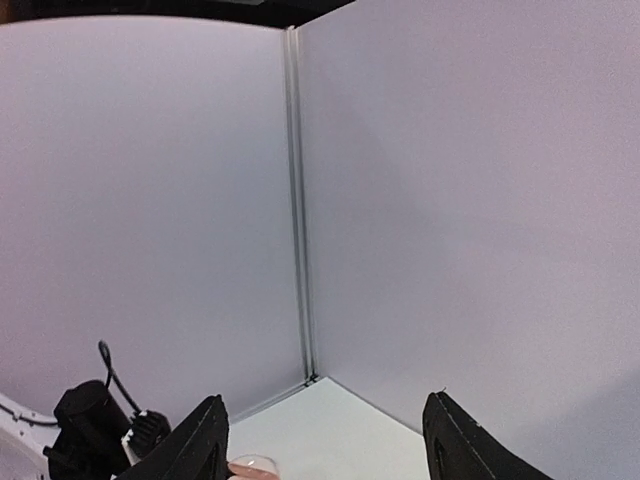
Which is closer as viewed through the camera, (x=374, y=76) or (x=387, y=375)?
(x=374, y=76)

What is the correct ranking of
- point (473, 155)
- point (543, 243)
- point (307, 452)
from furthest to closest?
point (307, 452) → point (473, 155) → point (543, 243)

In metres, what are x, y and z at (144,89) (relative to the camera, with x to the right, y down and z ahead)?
(-0.347, -0.293, 0.563)

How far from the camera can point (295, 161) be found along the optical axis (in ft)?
2.667

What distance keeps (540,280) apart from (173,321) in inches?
27.65

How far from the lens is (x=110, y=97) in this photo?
1.711 feet

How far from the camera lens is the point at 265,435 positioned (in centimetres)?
72.1

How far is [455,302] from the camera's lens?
56.5cm

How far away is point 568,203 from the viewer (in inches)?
15.04

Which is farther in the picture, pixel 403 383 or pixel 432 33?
pixel 403 383

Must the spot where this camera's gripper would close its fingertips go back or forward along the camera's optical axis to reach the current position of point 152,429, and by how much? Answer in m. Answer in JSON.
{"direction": "forward", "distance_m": 0.123}

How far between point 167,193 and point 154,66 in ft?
0.864

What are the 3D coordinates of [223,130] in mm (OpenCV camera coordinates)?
(-213, -236, 697)

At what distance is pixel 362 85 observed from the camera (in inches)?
24.16

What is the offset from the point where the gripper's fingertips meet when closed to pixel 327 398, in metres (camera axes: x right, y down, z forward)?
(0.015, 0.373, 0.752)

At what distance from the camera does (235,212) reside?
750mm

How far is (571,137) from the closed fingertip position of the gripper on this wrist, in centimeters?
46.2

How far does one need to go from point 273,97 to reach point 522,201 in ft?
1.952

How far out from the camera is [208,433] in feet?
0.251

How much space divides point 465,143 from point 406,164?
0.404 feet

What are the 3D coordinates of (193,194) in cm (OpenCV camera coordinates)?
(-26.8, -9.3, 67.6)

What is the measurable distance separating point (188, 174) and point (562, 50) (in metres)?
0.693

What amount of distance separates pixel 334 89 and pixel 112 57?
0.461 metres

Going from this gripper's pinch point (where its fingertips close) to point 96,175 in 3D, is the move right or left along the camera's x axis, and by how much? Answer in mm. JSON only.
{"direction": "left", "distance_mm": 420}

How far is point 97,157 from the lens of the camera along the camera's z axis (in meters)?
0.528

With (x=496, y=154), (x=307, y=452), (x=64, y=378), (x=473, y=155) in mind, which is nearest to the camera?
(x=496, y=154)
